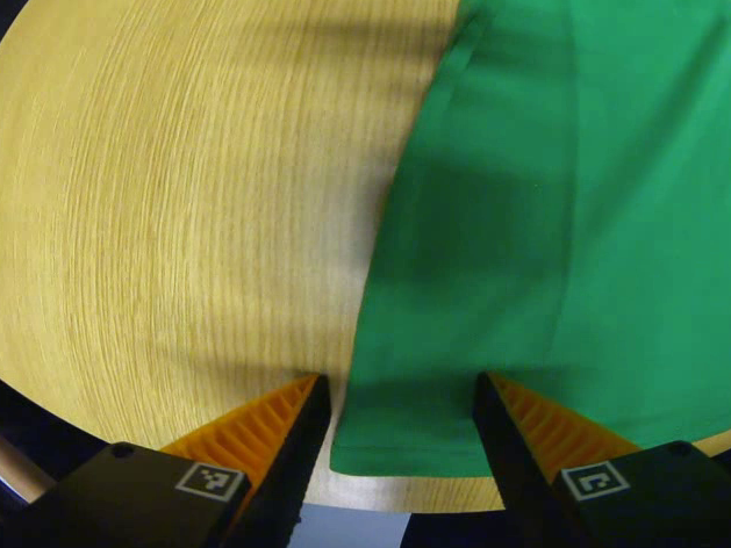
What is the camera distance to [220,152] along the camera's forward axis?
153mm

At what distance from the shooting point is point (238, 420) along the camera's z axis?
0.110 metres

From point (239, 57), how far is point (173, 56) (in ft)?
0.146

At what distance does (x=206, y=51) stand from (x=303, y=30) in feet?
0.174

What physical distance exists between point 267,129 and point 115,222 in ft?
0.333

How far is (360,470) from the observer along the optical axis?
167 millimetres

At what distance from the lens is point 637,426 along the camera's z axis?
147 mm

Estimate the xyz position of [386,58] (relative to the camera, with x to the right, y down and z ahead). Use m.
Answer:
(0.007, -0.107, 0.138)

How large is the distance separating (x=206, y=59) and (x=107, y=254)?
0.416 ft

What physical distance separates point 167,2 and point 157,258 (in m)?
0.176

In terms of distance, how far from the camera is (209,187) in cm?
15.6

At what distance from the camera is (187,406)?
0.178m

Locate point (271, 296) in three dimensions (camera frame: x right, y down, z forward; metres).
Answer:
(-0.042, 0.012, 0.160)

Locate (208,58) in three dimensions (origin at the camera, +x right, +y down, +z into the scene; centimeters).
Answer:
(-8.4, -11.8, 14.6)

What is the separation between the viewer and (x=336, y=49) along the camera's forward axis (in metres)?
0.140

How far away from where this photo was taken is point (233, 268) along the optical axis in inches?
6.32

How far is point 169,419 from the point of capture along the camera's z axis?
182 mm

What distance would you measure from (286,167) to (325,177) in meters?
0.018
